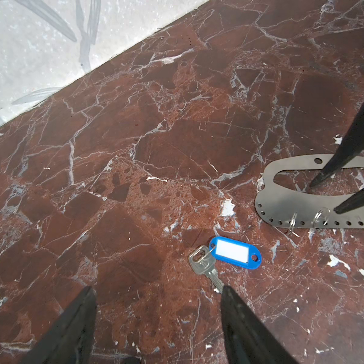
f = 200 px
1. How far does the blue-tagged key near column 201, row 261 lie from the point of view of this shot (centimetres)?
20.2
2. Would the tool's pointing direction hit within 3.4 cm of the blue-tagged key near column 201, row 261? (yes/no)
no
